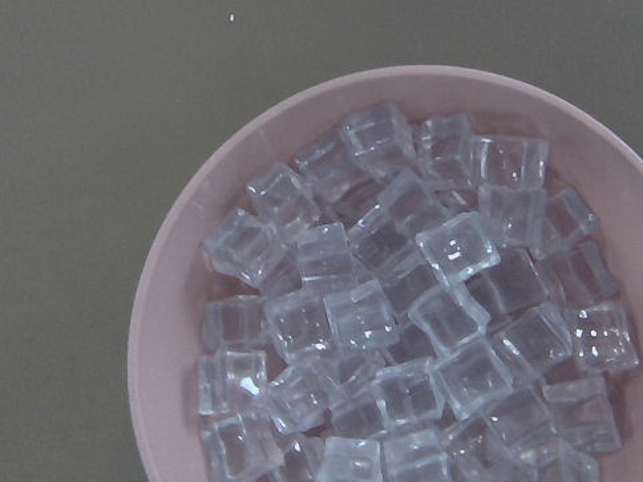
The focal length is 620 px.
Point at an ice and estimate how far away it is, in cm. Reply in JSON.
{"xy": [233, 376], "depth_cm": 24.4}
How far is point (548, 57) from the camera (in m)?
0.313
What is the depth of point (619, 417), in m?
0.241
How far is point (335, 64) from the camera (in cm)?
31.8
